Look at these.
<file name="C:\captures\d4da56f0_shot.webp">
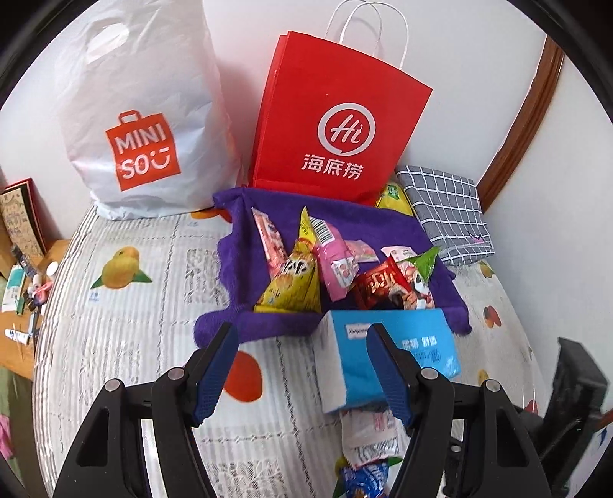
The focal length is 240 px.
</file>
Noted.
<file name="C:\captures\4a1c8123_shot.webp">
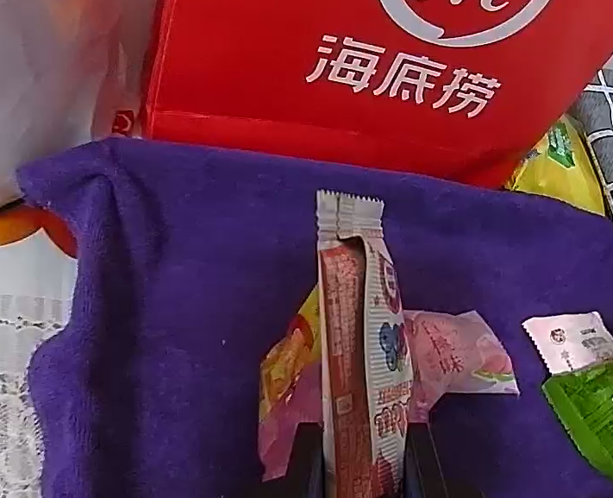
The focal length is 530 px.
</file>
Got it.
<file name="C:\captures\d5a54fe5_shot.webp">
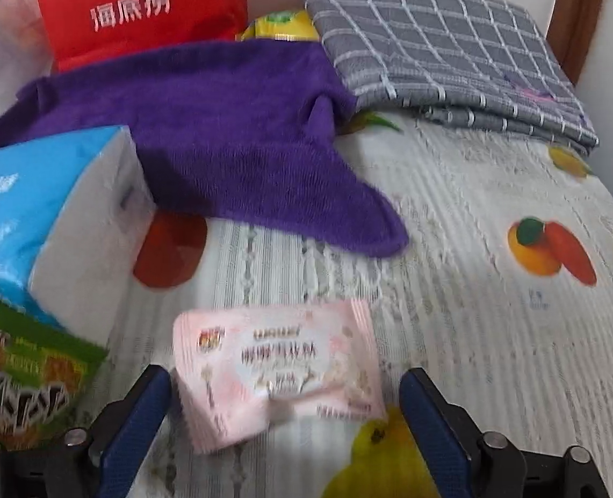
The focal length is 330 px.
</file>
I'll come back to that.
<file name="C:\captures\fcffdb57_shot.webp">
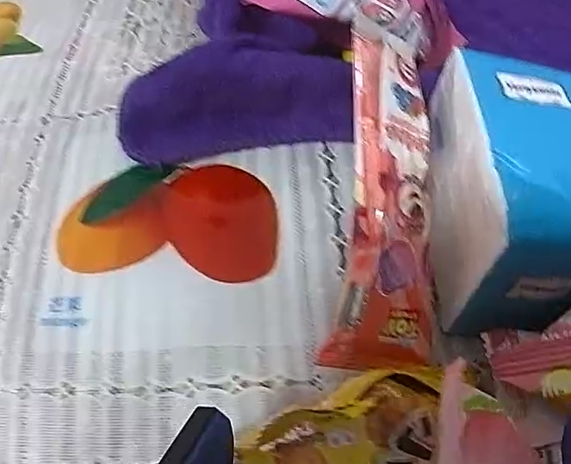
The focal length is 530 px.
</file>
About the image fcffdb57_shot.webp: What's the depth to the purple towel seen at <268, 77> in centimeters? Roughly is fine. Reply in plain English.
Its depth is about 19 cm.
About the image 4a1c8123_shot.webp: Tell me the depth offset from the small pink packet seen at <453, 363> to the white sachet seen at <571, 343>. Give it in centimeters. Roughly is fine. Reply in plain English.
I'd say 4 cm.
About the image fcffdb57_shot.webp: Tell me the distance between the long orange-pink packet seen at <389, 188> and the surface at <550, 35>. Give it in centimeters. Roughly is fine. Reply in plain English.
I'd say 22 cm.
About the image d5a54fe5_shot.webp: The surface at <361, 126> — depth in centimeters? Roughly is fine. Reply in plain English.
The surface at <361, 126> sits about 23 cm away.
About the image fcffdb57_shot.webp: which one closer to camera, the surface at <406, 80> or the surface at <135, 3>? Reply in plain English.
The surface at <406, 80> is nearer the lens.
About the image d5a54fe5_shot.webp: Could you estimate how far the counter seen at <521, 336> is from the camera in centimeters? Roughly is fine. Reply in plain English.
The counter seen at <521, 336> sits about 13 cm away.
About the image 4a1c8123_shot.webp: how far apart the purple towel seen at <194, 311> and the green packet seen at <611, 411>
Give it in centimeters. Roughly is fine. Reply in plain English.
I'd say 21 cm.
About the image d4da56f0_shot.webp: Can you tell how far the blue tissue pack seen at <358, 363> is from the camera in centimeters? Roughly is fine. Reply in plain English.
Maybe 18 cm.
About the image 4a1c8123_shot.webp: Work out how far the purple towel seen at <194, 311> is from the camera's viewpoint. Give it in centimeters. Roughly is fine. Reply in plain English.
Close to 23 cm.
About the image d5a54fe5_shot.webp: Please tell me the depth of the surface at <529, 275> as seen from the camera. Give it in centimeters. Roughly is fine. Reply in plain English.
Looks like 15 cm.
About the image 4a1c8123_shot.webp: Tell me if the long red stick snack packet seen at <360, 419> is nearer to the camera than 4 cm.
no
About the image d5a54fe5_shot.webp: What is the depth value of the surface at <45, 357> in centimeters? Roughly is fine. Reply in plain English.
It's roughly 8 cm from the lens.
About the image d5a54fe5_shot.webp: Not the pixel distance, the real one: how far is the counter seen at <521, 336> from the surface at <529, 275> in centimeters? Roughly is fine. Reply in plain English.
It's about 4 cm.
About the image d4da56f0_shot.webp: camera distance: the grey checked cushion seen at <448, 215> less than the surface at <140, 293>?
no
